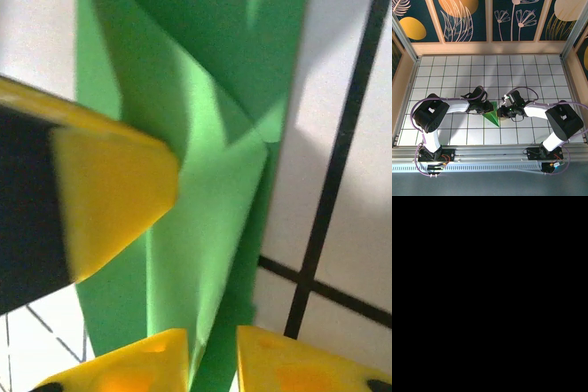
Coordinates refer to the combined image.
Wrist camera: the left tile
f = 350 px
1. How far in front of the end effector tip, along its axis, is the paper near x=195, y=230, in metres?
0.028 metres.
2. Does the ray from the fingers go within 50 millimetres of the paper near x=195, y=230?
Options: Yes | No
Yes
